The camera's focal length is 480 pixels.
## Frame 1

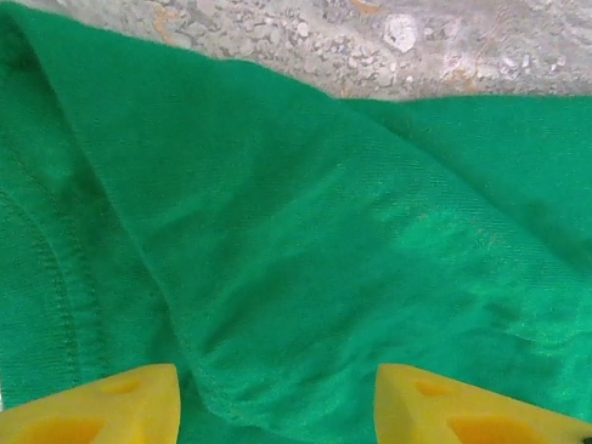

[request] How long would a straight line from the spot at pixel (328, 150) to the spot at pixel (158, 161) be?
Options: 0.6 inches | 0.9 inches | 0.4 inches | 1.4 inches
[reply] 1.4 inches
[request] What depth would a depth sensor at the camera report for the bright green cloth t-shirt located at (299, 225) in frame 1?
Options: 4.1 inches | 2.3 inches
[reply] 4.1 inches
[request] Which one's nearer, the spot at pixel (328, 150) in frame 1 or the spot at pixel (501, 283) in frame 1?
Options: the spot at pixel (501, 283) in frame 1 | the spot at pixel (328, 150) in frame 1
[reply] the spot at pixel (328, 150) in frame 1
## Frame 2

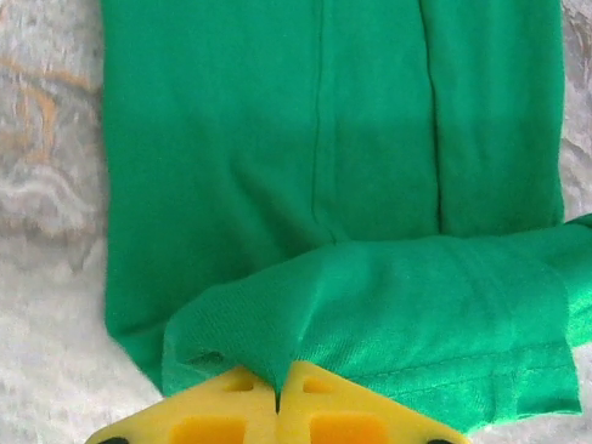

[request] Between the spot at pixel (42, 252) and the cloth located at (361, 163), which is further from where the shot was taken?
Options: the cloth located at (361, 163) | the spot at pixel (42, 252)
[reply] the cloth located at (361, 163)
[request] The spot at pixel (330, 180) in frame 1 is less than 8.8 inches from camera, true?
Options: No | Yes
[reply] Yes
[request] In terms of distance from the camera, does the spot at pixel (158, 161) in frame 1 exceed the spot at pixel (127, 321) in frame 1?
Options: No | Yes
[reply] No
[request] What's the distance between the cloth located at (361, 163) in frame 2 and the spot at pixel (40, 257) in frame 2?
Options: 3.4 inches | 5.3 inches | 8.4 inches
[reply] 5.3 inches
